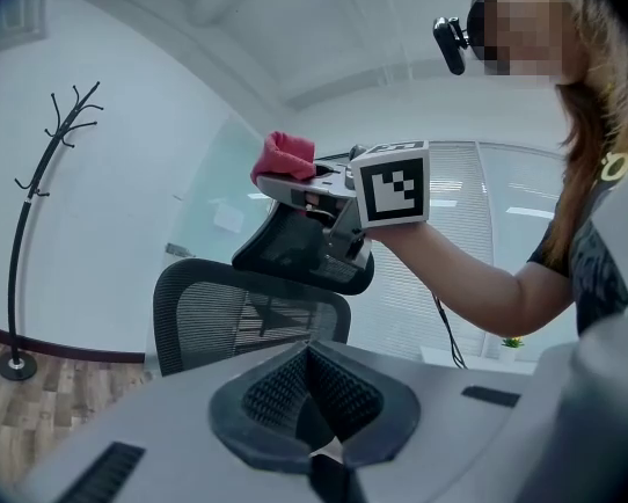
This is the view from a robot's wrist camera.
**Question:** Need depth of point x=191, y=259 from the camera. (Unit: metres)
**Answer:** Depth: 0.237 metres.

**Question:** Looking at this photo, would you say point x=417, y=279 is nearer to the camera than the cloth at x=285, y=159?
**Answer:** no

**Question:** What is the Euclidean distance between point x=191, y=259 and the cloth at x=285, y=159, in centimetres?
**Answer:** Somewhere around 20.5 centimetres.

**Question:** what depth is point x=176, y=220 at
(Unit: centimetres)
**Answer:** That's 113.0 centimetres.

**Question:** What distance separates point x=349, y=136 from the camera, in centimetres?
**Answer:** It's 164.2 centimetres away.

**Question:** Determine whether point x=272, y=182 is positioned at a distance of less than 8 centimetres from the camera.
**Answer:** no

